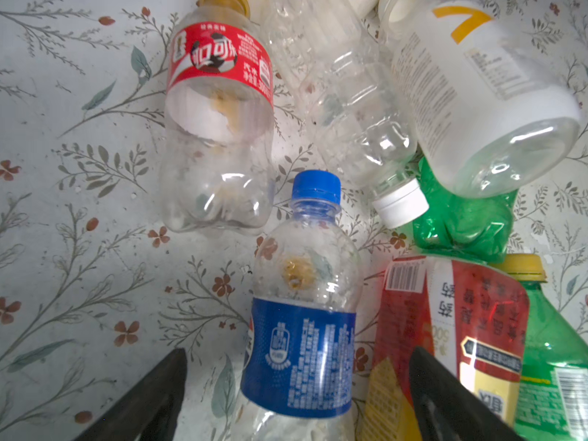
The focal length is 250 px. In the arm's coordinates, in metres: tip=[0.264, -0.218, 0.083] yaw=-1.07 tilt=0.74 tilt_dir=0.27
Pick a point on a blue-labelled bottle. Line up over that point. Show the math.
Blue-labelled bottle: pixel (293, 403)
Going straight down, the gripper lands at: (288, 354)
Gap right in the picture ≈ 0.003 m
Gap up in the picture ≈ -0.018 m
Picture right, in the arm's axes = (cos(yaw), sin(yaw)) = (cos(-1.07), sin(-1.07)) = (0.480, -0.877)
Picture up, in the arm's axes = (-sin(yaw), cos(yaw)) = (0.877, 0.480)
Move = gap right × picture right + gap up × picture up = 0.003 × (0.480, -0.877) + (-0.018) × (0.877, 0.480) = (-0.014, -0.011) m
New position = tip + move = (0.264, -0.218) + (-0.014, -0.011) = (0.250, -0.229) m
Length of the move = √((-0.014)² + (-0.011)²) = 0.018 m
Lined up already (within 0.02 m)? 0.018 < 0.02, so yes
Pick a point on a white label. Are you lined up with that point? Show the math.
White label: pixel (574, 379)
Going straight down, the gripper lands at: (288, 354)
Gap right in the picture ≈ 0.161 m
Gap up in the picture ≈ -0.021 m
Picture right, in the arm's axes = (cos(yaw), sin(yaw)) = (cos(-1.07), sin(-1.07)) = (0.480, -0.877)
Picture up, in the arm's axes = (-sin(yaw), cos(yaw)) = (0.877, 0.480)
Move = gap right × picture right + gap up × picture up = 0.161 × (0.480, -0.877) + (-0.021) × (0.877, 0.480) = (0.059, -0.151) m
New position = tip + move = (0.264, -0.218) + (0.059, -0.151) = (0.323, -0.369) m
Length of the move = √(0.059² + (-0.151)²) = 0.162 m
Lined up (within 0.02 m)? 0.162 ≥ 0.02, so no
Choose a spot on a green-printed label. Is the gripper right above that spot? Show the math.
Green-printed label: pixel (562, 400)
Going straight down, the gripper lands at: (288, 354)
Gap right in the picture ≈ 0.152 m
Gap up in the picture ≈ -0.031 m
Picture right, in the arm's axes = (cos(yaw), sin(yaw)) = (cos(-1.07), sin(-1.07)) = (0.480, -0.877)
Picture up, in the arm's axes = (-sin(yaw), cos(yaw)) = (0.877, 0.480)
Move = gap right × picture right + gap up × picture up = 0.152 × (0.480, -0.877) + (-0.031) × (0.877, 0.480) = (0.046, -0.148) m
New position = tip + move = (0.264, -0.218) + (0.046, -0.148) = (0.310, -0.366) m
Length of the move = √(0.046² + (-0.148)²) = 0.155 m
Lined up (within 0.02 m)? 0.155 ≥ 0.02, so no
